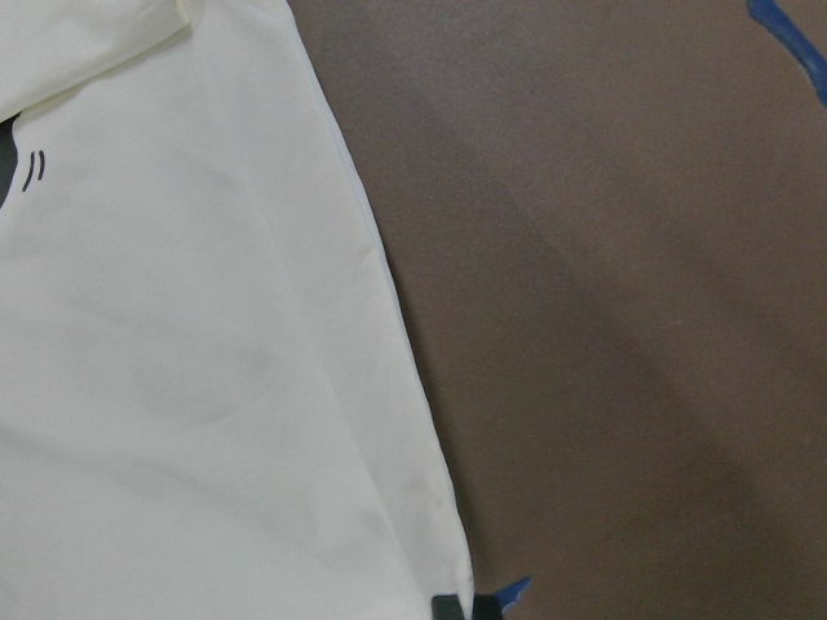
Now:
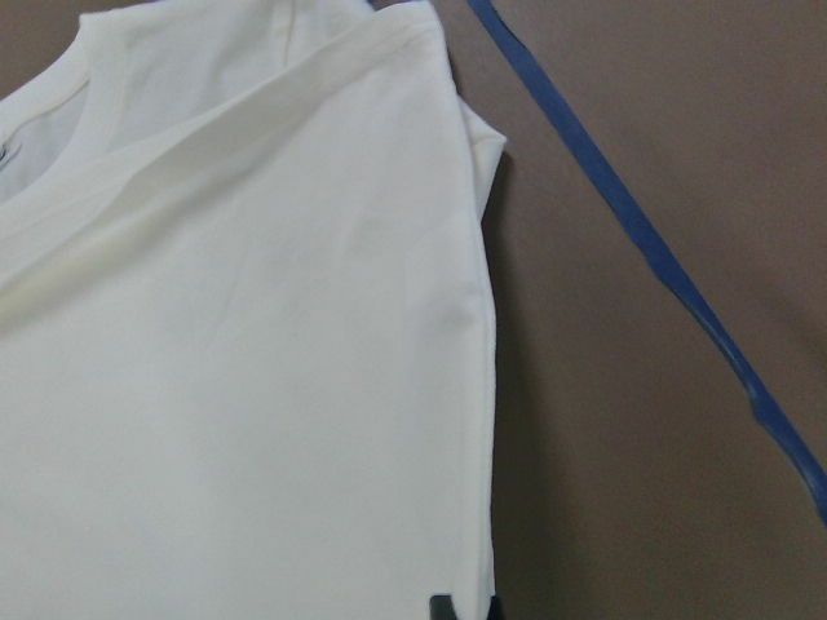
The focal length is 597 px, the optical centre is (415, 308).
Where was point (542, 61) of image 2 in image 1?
out of view
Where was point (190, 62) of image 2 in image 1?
out of view
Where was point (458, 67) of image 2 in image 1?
out of view
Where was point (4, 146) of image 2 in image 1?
out of view
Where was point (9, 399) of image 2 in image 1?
out of view
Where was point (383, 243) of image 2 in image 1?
out of view
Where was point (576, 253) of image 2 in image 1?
out of view
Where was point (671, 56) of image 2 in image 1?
out of view
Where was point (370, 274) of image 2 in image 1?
out of view
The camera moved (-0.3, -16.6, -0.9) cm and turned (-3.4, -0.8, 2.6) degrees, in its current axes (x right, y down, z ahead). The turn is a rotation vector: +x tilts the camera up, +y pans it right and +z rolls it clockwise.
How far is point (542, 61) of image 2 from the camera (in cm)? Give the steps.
Same point in image 1: out of view, so can't triangulate
Estimated depth ~ 26.0 cm
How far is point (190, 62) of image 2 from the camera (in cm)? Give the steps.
Same point in image 1: out of view, so can't triangulate
Estimated depth ~ 31.2 cm
